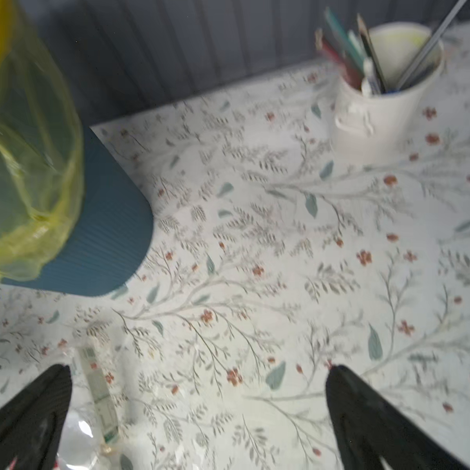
Which half of the picture (right or left) would you mask so that the pen cup @ <382, 113> stays visible? Answer: left
In the camera image, which side of the pen cup @ <382, 113>, left or right, is the one farther from the gripper? Answer: right
